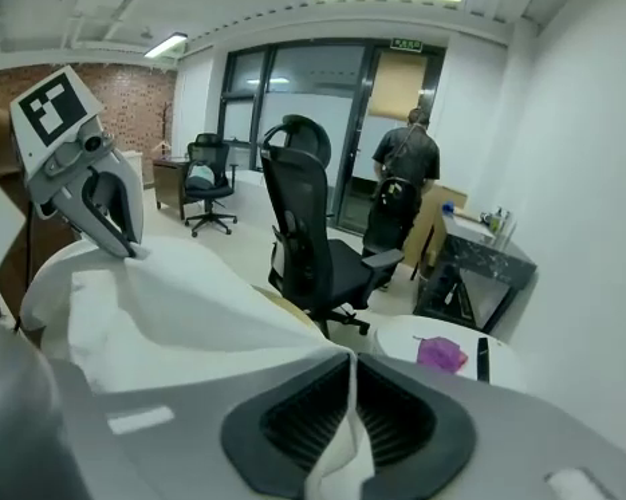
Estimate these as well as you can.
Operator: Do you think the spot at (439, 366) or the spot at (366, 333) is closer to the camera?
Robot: the spot at (439, 366)
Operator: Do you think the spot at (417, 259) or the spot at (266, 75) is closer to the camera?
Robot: the spot at (417, 259)
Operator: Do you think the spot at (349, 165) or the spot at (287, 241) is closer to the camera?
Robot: the spot at (287, 241)
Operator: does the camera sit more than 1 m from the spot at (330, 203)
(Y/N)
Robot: Y
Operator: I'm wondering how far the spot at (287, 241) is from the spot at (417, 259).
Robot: The distance is about 1.81 m.
